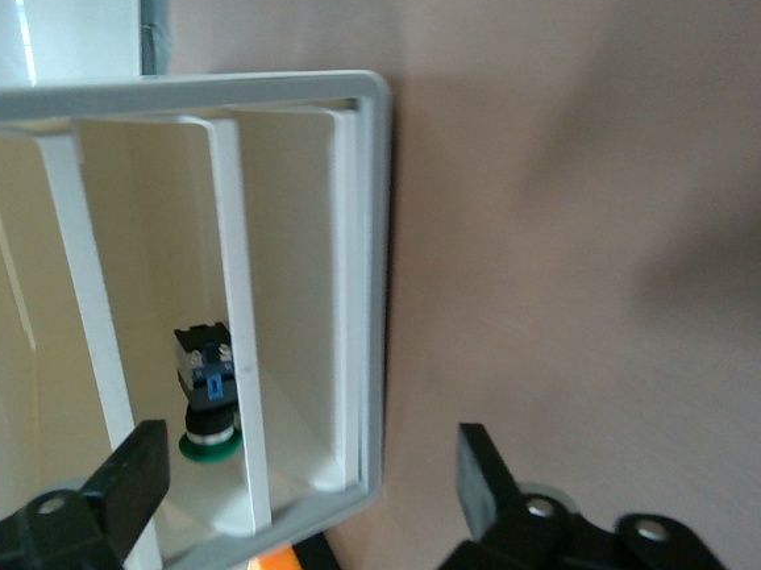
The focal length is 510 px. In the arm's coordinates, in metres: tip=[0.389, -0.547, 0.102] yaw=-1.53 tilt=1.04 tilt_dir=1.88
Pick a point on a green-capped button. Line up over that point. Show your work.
Green-capped button: pixel (209, 399)
Going straight down, the gripper lands at: (533, 362)
Gap right in the image: about -0.140 m
Gap up in the image: about -0.059 m
Image right, in the arm's axes = (cos(yaw), sin(yaw)) = (cos(-1.53), sin(-1.53)) = (0.041, -0.999)
Image up, in the arm's axes = (-sin(yaw), cos(yaw)) = (0.999, 0.041)
Move = gap right * image right + gap up * image up = -0.140 * (0.041, -0.999) + (-0.059) * (0.999, 0.041) = (-0.065, 0.137) m
Goal = tip + move = (0.389, -0.547) + (-0.065, 0.137) = (0.324, -0.410) m
Length of the move = sqrt((-0.065)^2 + 0.137^2) = 0.152 m
Lined up before the move (within 0.02 m)? 0.152 >= 0.02, so no
